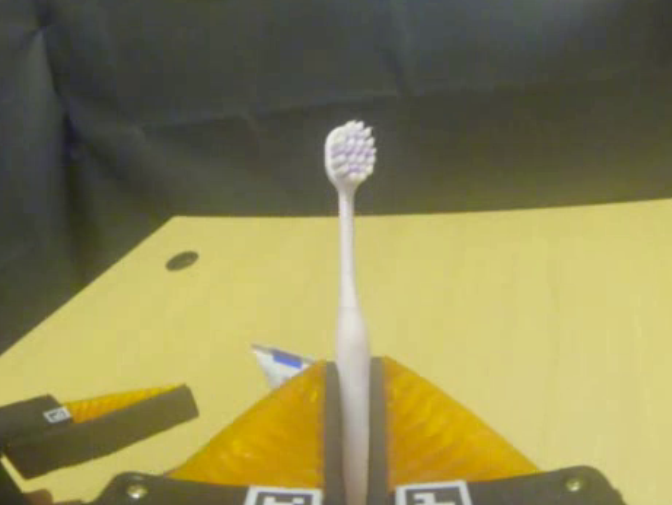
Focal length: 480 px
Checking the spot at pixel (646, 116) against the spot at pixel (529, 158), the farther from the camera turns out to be the spot at pixel (529, 158).
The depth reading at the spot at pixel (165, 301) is 64.1 cm.
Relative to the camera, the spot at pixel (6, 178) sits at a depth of 83.6 cm.
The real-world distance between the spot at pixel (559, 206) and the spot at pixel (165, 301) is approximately 57.5 cm.
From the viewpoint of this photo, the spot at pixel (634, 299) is 39.5 cm away.
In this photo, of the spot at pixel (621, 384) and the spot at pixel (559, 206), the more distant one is the spot at pixel (559, 206).
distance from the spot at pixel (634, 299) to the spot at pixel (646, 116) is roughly 26.9 cm
